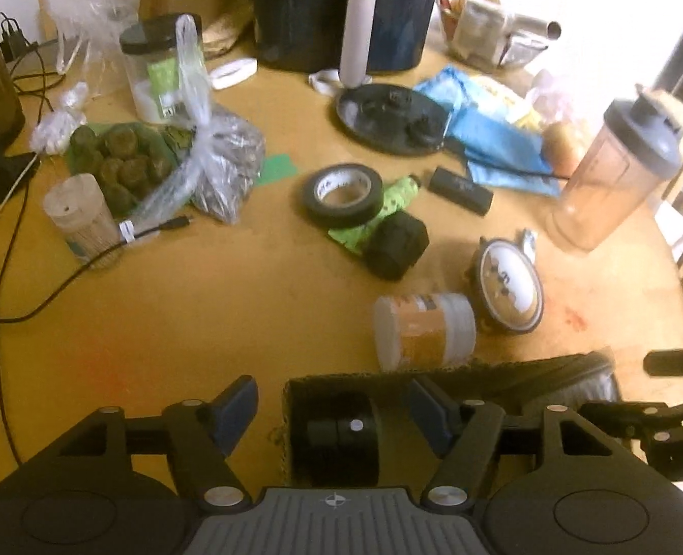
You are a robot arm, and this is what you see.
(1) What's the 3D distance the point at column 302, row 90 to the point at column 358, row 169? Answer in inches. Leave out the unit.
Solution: 7.7
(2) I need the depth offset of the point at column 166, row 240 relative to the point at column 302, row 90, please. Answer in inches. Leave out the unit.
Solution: -5.9
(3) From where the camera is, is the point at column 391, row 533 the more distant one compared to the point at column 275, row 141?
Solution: no
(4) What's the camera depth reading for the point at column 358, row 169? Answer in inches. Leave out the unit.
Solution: 14.2
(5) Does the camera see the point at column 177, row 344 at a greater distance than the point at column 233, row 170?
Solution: no
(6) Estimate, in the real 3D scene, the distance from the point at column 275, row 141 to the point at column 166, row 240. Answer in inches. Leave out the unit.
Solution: 6.6
